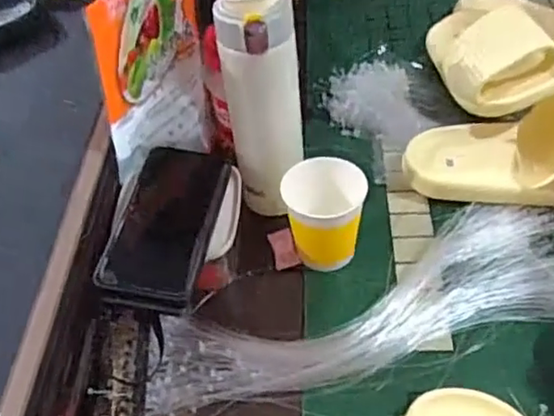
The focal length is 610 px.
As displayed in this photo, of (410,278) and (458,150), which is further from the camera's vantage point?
(458,150)

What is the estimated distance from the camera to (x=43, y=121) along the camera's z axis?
563mm

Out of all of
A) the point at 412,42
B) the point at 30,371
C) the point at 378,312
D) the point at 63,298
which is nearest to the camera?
the point at 30,371

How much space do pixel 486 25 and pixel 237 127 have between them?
290 millimetres

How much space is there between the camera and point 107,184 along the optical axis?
54.4 cm

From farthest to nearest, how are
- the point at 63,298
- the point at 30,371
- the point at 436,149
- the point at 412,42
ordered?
1. the point at 412,42
2. the point at 436,149
3. the point at 63,298
4. the point at 30,371

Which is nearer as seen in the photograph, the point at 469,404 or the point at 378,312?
the point at 469,404

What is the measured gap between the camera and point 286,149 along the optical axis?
0.557 metres

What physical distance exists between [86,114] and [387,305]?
32.4 centimetres

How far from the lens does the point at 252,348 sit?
500 millimetres

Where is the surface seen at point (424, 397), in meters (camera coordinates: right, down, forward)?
(0.106, 0.137, 0.437)

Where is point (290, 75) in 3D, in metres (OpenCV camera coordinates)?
(0.012, -0.111, 0.523)

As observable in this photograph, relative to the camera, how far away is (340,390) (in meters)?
0.474

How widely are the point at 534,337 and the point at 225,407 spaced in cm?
25.6

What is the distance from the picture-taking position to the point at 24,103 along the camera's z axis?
0.574 metres

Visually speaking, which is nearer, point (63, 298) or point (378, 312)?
point (63, 298)

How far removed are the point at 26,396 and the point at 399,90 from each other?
0.499 meters

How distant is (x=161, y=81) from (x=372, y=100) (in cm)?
23.0

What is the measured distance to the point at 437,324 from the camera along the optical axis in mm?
497

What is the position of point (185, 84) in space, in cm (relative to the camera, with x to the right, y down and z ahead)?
(-9.1, -12.3, 62.2)

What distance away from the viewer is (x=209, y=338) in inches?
19.85

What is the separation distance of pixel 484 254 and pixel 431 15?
1.425 ft

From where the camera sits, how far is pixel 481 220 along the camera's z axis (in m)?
0.568
